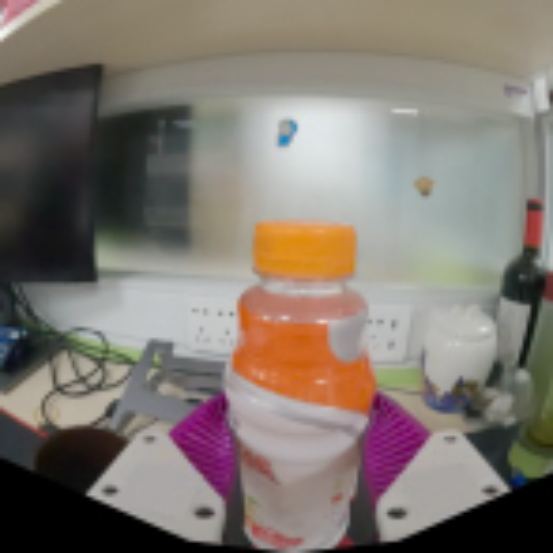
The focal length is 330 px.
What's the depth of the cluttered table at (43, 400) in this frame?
Roughly 33.9 cm.

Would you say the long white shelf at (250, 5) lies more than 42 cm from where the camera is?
No

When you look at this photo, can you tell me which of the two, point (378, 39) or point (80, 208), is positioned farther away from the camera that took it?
Point (80, 208) is more distant.

